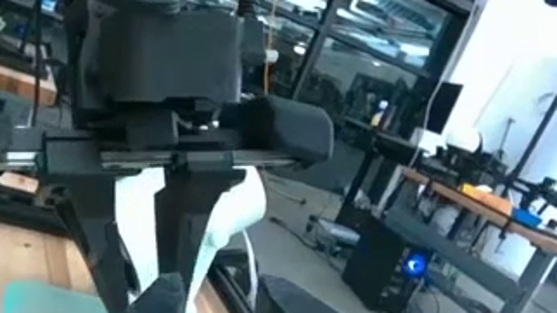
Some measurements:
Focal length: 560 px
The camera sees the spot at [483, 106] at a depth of 17.3 ft.
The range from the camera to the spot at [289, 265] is 11.6 ft.
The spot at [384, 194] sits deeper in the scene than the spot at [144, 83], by 12.1 ft.
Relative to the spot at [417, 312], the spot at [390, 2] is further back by 6.1 ft.
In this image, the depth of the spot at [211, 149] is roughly 0.8 ft.
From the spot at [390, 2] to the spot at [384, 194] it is 7.1 ft.
